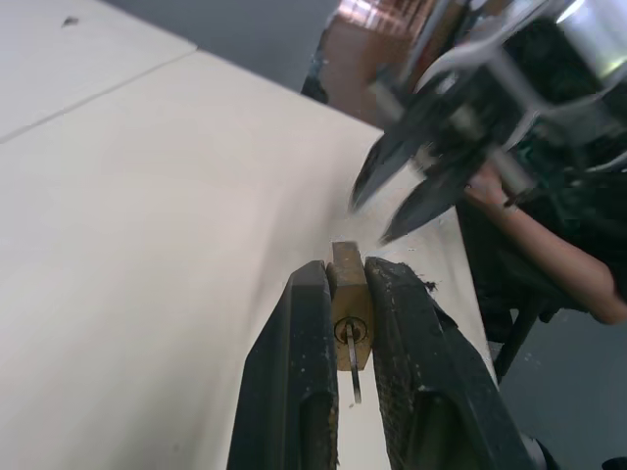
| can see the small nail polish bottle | No |
